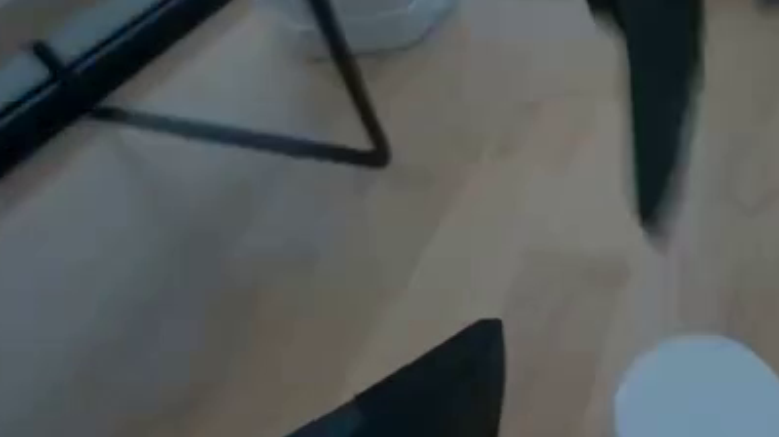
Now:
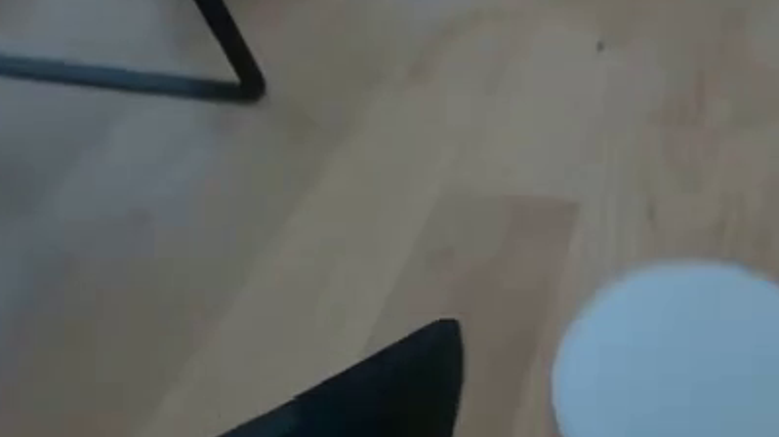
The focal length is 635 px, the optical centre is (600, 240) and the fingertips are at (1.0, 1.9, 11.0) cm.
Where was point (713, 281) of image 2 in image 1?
[719, 355]
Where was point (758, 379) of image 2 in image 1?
[737, 420]
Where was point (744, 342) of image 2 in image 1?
[731, 397]
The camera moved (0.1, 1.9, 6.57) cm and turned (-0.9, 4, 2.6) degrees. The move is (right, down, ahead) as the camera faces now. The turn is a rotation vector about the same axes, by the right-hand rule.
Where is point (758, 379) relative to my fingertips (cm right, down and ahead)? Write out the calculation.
In image 1: (737, 420)
Lens distortion: small
Corrected for the turn = (737, 420) rotated by (0.9, -4, -2.6) degrees = (698, 402)
Parallax in x = 698 - 758 = -60 px
Pixels from centre = 698 - 600 = 98 px
Depth = (focal length * move right - pixels from centre * move ahead) / parallax = (635 * 0.1 - 98 * 6.57) / (-60) = (63.5 - 643.86) / (-60) = -580.36 / (-60) = 9.7 cm
Right of the camera = (x - centre x) * depth / focal length = (758 - 600) * 9.7 / 635 = 2.4 cm
Down from the camera = (y - centre y) * depth / focal length = (379 - 240) * 9.7 / 635 = 2.1 cm
Offset = (right, down, depth) - fingertips = (2.4, 2.1, 9.7) - (1.0, 1.9, 11.0) = (1.4, 0.2, -1.3) cm
Would closing now pinch that exact spot? yes
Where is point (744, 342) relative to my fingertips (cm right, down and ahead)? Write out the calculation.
In image 1: (731, 397)
Lens distortion: small
Corrected for the turn = (731, 397) rotated by (0.9, -4, -2.6) degrees = (692, 380)
Parallax in x = 692 - 744 = -52 px
Pixels from centre = 692 - 600 = 92 px
Depth = (focal length * move right - pixels from centre * move ahead) / parallax = (635 * 0.1 - 92 * 6.57) / (-52) = (63.5 - 604.44) / (-52) = -540.94 / (-52) = 10.4 cm
Right of the camera = (x - centre x) * depth / focal length = (744 - 600) * 10.4 / 635 = 2.4 cm
Down from the camera = (y - centre y) * depth / focal length = (342 - 240) * 10.4 / 635 = 1.7 cm
Offset = (right, down, depth) - fingertips = (2.4, 1.7, 10.4) - (1.0, 1.9, 11.0) = (1.4, -0.2, -0.6) cm
Would closing now pinch that exact spot? yes
